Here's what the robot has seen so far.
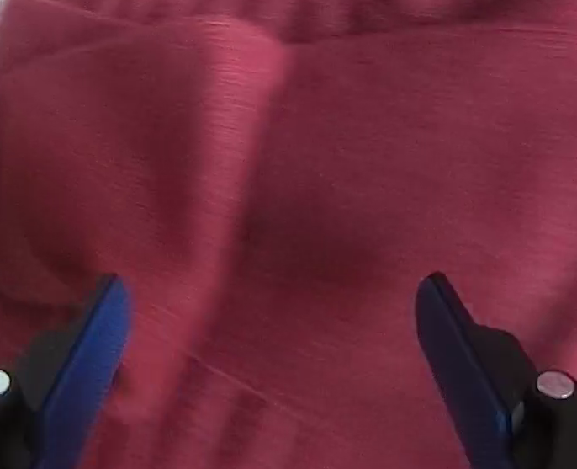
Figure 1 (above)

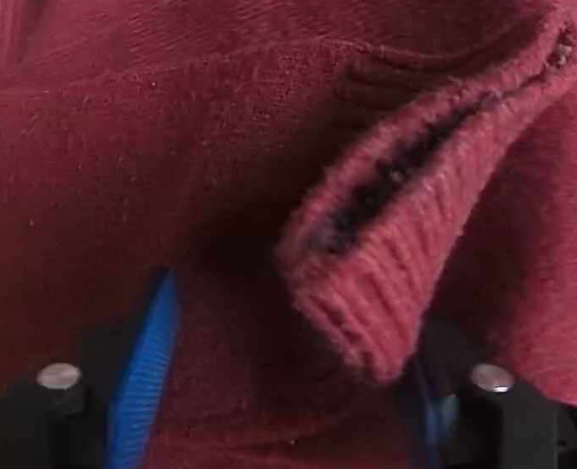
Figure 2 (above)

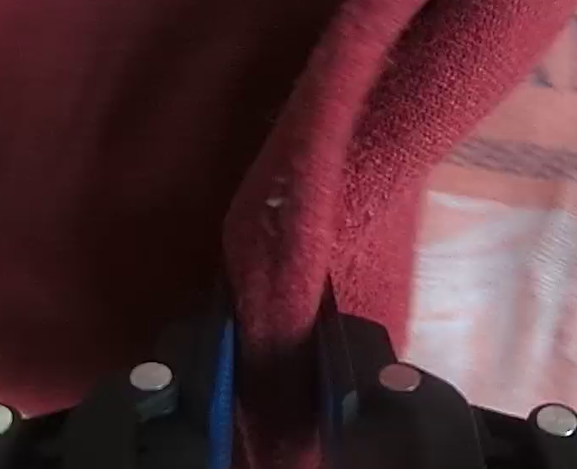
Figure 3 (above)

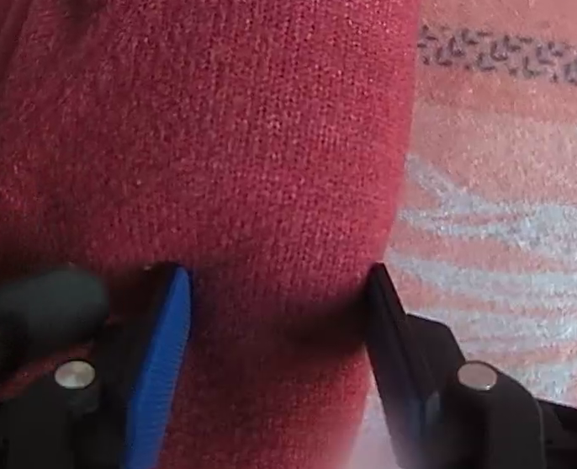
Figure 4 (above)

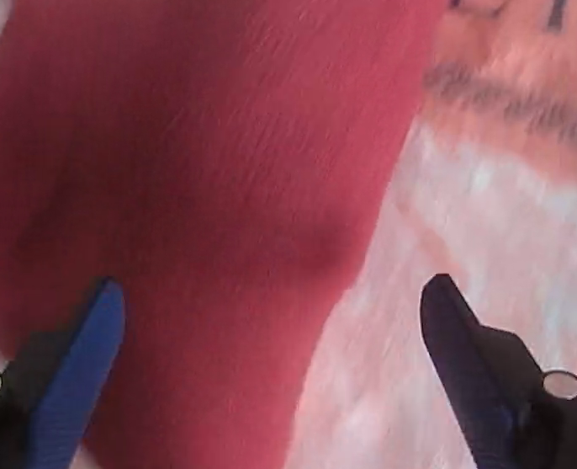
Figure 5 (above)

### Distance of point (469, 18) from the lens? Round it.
Along the camera's viewing axis, point (469, 18) is 18 centimeters out.

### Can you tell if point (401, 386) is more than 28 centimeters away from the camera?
Nope

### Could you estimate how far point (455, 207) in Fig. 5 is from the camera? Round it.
From where the picture was taken, point (455, 207) in Fig. 5 is about 17 centimeters away.

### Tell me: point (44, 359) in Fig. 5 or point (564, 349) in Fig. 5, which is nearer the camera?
Of point (44, 359) in Fig. 5 and point (564, 349) in Fig. 5, the camera is closer to point (44, 359) in Fig. 5.

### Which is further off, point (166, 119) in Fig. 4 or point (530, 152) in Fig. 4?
Comparing how far point (166, 119) in Fig. 4 and point (530, 152) in Fig. 4 are from the camera, the farther is point (530, 152) in Fig. 4.

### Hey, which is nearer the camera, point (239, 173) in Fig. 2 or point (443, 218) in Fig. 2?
Of point (239, 173) in Fig. 2 and point (443, 218) in Fig. 2, the camera is closer to point (443, 218) in Fig. 2.

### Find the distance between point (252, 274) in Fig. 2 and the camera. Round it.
Point (252, 274) in Fig. 2 has a depth from the camera of 14 centimeters.

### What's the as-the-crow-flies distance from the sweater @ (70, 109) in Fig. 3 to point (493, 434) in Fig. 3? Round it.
The sweater @ (70, 109) in Fig. 3 and point (493, 434) in Fig. 3 sit about 21 centimeters from each other.

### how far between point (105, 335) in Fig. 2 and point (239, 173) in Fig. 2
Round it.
The Euclidean distance from point (105, 335) in Fig. 2 to point (239, 173) in Fig. 2 measures 6 centimeters.

